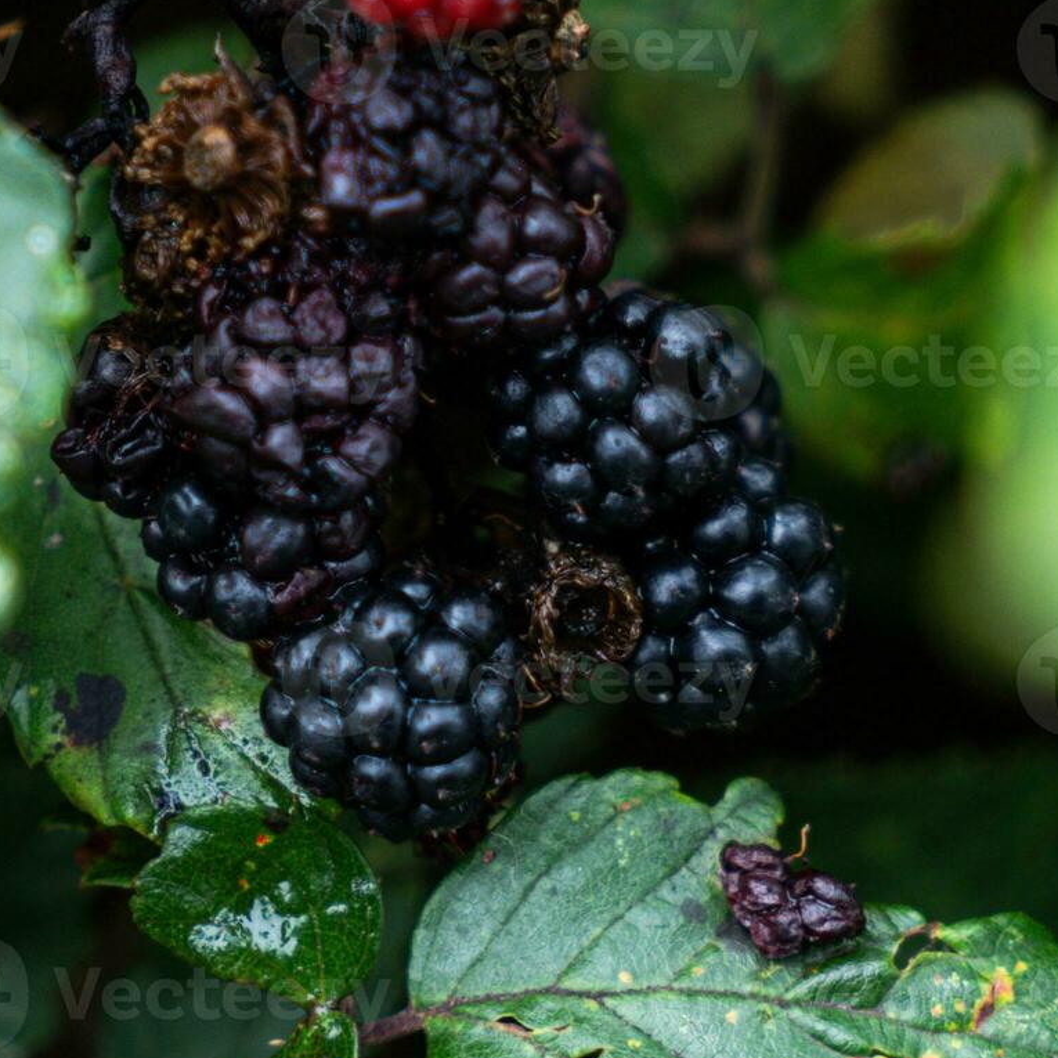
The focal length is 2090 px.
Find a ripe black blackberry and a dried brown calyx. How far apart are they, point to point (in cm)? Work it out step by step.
Ripe black blackberry: at (631, 415), depth ≈ 12.9 cm
Dried brown calyx: at (206, 184), depth ≈ 12.2 cm
Difference in the image plane ≈ 2.8 cm
Depth difference = 12.9 − 12.2 = 0.7 cm
Distance = √(difference in the image plane² + depth difference²) = √(2.8² + 0.7²) = 2.9 cm
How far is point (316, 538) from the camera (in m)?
0.13
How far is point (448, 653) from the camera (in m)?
0.13
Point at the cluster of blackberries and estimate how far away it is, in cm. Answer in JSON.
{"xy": [343, 375], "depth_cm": 12.3}
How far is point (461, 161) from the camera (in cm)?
12.3
